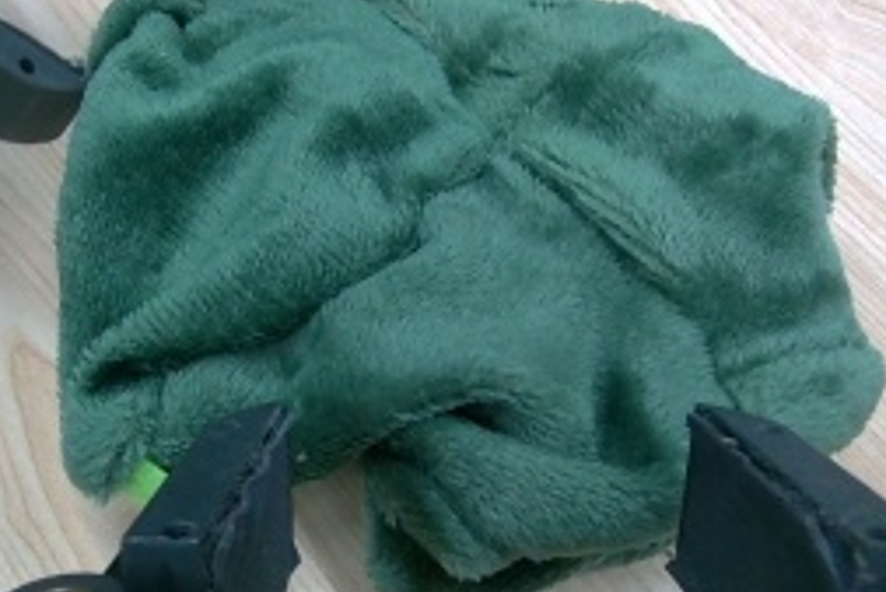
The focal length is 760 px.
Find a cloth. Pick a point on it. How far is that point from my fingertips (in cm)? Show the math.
Where the fingertips would meet: at (482, 453), depth: about 11.2 cm
Cloth: at (446, 208), depth: about 13.4 cm
Forward = object depth - fingertip depth = 13.4 - 11.2 = 2.2 cm
Right of the fingertips: about -0.5 cm
Down from the fingertips: about -4.2 cm
Total distance = sqrt(forward^2 + right^2 + down^2) = sqrt(2.2^2 + (-0.5)^2 + (-4.2)^2) = 4.8 cm
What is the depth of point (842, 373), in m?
0.13
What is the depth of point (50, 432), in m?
0.17
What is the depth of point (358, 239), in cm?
12.9
